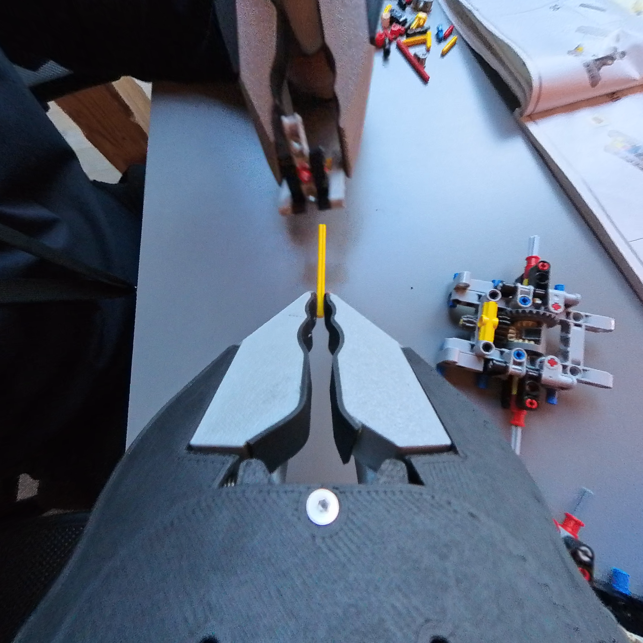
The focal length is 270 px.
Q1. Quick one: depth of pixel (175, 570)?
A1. 42 mm.

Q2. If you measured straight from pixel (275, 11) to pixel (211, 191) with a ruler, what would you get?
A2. 126 mm.

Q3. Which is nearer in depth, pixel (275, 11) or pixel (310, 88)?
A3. Pixel (275, 11).

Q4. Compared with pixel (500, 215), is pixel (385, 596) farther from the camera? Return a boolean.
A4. False

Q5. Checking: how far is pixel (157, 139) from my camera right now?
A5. 264 mm.

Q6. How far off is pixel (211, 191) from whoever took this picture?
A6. 237 mm.

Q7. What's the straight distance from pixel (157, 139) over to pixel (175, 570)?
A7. 340 mm.

